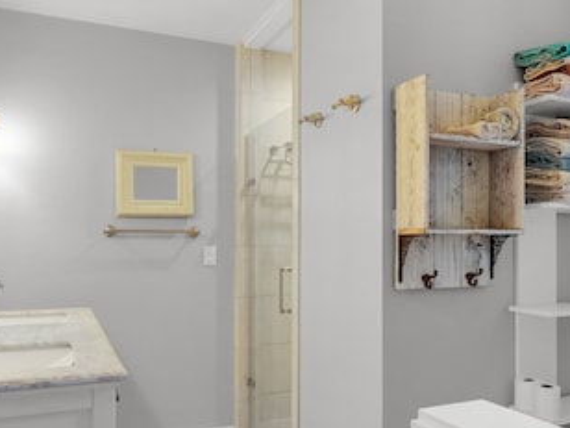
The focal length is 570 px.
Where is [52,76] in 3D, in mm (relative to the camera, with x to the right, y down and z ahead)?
(-1293, -761, 3309)

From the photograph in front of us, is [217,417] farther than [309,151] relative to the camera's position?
Yes

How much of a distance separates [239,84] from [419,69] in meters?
1.73

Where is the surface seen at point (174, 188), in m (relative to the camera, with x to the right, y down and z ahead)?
(-0.66, -0.15, 3.50)

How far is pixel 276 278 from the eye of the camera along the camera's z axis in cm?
341

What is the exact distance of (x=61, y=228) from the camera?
3.29 meters

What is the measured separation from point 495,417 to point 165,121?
2.97 meters

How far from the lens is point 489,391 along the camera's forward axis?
2.17 meters

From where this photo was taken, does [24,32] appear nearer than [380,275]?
No

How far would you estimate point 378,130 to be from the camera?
2.07 metres

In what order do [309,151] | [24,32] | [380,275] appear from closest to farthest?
[380,275] < [309,151] < [24,32]

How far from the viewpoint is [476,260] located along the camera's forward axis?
2.16m

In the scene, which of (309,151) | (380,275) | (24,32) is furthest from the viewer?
(24,32)

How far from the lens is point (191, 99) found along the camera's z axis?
358cm

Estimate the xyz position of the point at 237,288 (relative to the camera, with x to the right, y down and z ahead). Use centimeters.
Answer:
(-29, 46, 353)

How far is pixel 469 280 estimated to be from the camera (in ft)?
7.00

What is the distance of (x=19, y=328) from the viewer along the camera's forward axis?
2.54 meters

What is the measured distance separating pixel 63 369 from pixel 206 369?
198 centimetres

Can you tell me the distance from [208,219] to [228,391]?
1088 millimetres

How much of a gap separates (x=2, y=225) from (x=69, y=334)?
1.20m

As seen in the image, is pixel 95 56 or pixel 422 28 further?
pixel 95 56

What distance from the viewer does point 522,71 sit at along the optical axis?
2.27 meters

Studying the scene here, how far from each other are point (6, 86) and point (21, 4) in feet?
1.43
